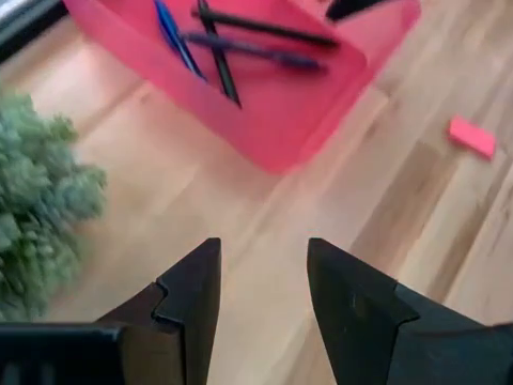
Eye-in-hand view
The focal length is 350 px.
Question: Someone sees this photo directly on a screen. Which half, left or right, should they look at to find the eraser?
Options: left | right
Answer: right

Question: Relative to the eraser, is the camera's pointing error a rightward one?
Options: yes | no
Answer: no

